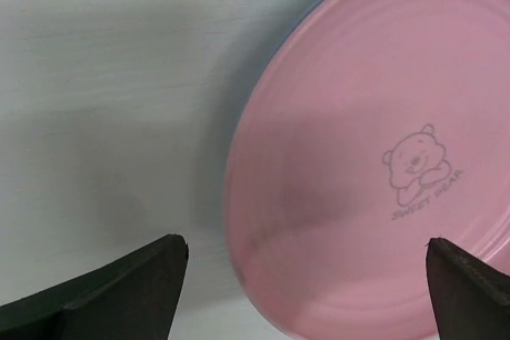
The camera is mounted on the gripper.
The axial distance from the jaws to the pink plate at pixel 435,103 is 3.4 in.
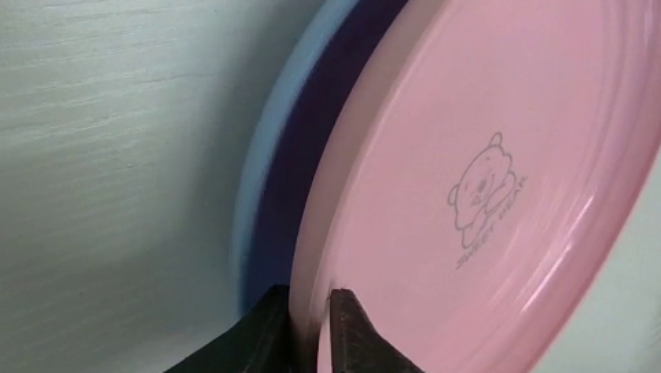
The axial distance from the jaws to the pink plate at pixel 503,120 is 2.6 in.
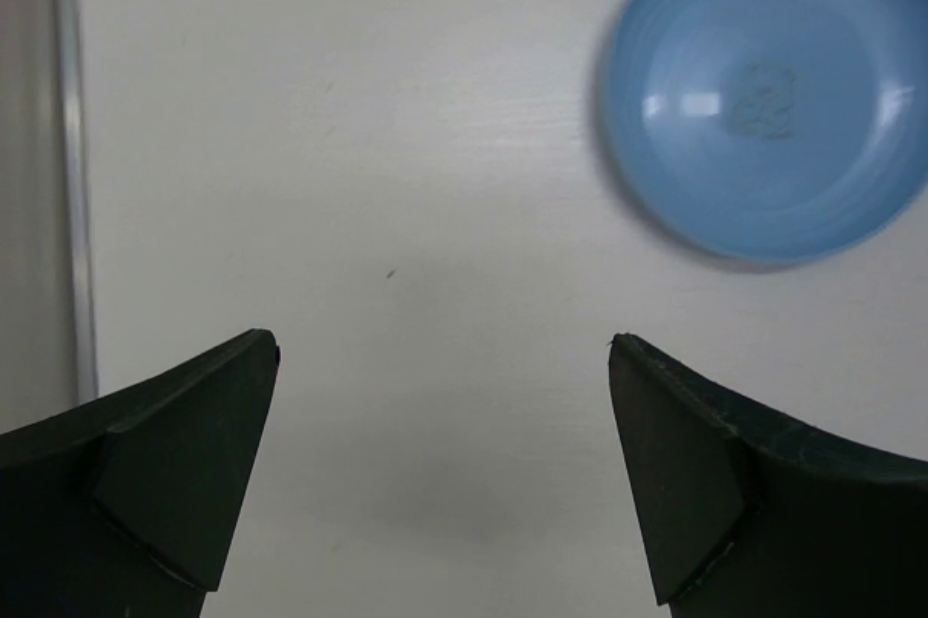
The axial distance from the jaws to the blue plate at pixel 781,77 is 9.3 in.
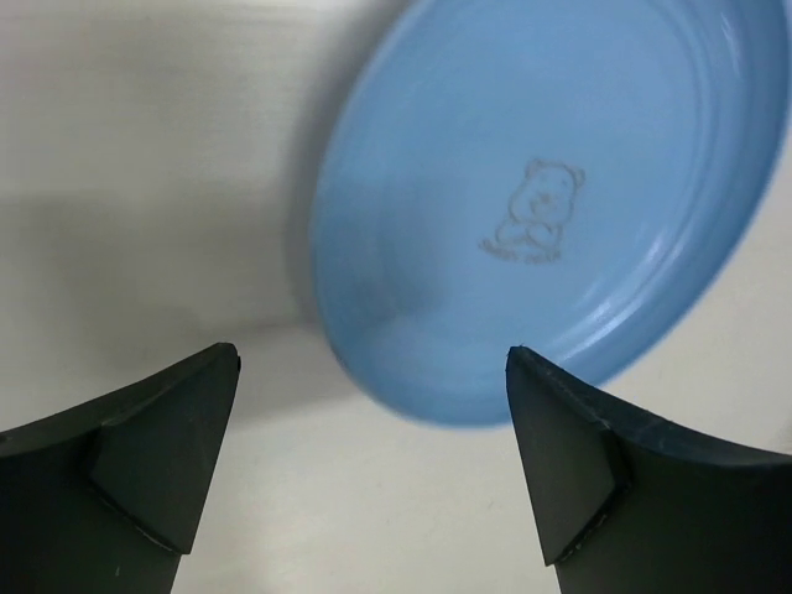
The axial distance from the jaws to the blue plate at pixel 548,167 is 3.2 in.
